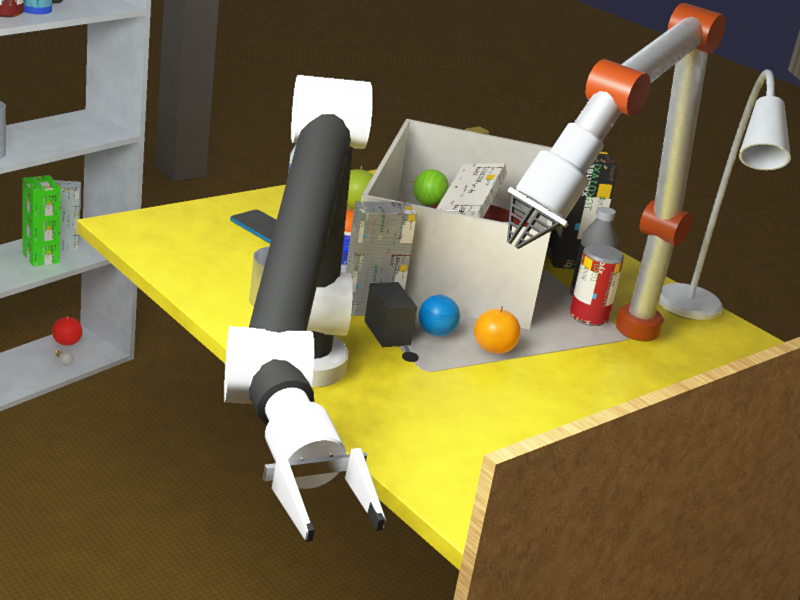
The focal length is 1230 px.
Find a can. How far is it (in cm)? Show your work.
Position in the image: (596, 284)
Opposite edges: (586, 324), (606, 245)
Size in pixels = √((606 − 586)² + (324 − 245)²) = 81 px
Physical size ≈ 13.4 cm
Depth = focal length × physical size / size in pixels = 1230 × 13.4 / 81 = 203.5 cm
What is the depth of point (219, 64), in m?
5.488
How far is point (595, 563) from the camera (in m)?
1.625
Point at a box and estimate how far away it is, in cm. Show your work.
Position in the image: (390, 314)
Opposite edges: (386, 346), (395, 282)
Size in pixels = √((395 − 386)² + (346 − 282)²) = 65 px
Physical size ≈ 10.3 cm
Depth = focal length × physical size / size in pixels = 1230 × 10.3 / 65 = 194.9 cm
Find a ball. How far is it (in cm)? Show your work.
Position in the image: (439, 315)
Opposite edges: (419, 315), (459, 315)
Size in pixels = 459 − 419 = 40 px
Physical size ≈ 6.1 cm
Depth = focal length × physical size / size in pixels = 1230 × 6.1 / 40 = 187.6 cm
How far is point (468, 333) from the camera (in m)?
1.942
